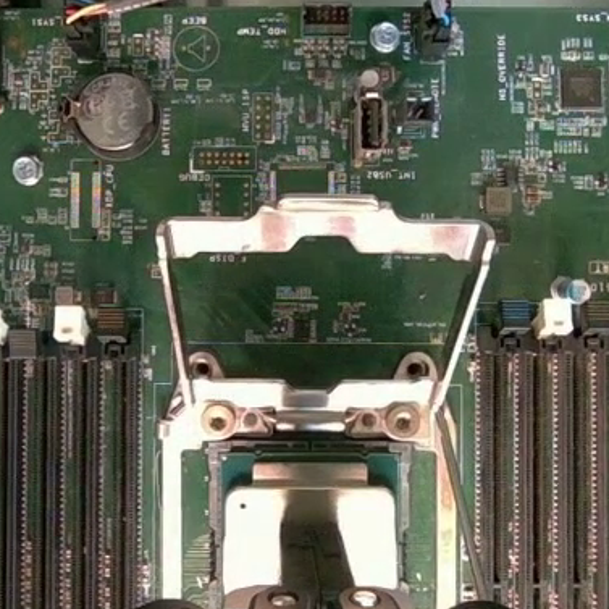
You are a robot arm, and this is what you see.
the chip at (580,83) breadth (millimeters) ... 11
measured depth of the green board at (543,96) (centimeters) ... 16.8
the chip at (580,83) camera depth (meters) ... 0.168
